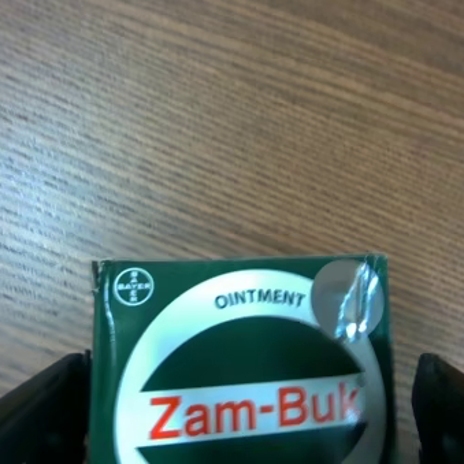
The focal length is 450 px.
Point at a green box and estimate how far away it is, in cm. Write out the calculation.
Position in the image: (236, 381)
Edges: (93, 359), (390, 359)
Apparent size = 390 − 93 = 297 px
Physical size ≈ 6.0 cm
Distance = focal length × physical size / apparent size = 450 × 6.0 / 297 = 9.1 cm
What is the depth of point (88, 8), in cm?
12.5
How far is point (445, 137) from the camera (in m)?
0.137
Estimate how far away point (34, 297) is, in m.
0.109
